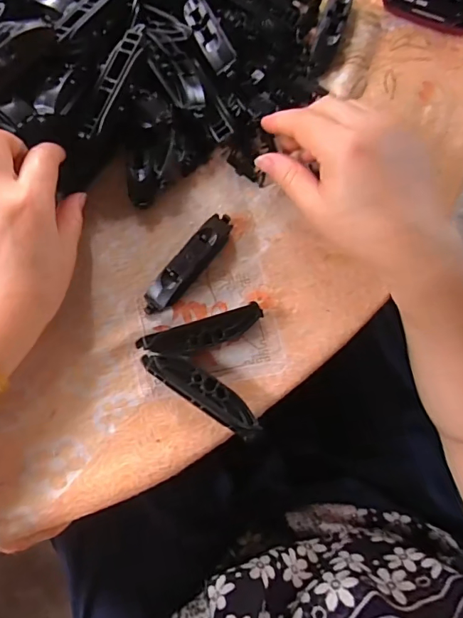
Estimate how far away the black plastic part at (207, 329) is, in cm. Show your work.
Opposite edges: (139, 349), (263, 312)
True size ≈ 8.2 cm
Apparent size = √((263 - 139)² + (349 - 312)²) = 129 px
Focal length ≈ 450 px
Depth = focal length × true size / apparent size = 450 × 8.2 / 129 = 28.6 cm
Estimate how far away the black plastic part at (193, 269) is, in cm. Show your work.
Opposite edges: (230, 218), (146, 313)
True size ≈ 8.4 cm
Apparent size = √((230 - 146)² + (313 - 218)²) = 127 px
Depth = focal length × true size / apparent size = 450 × 8.4 / 127 = 29.8 cm
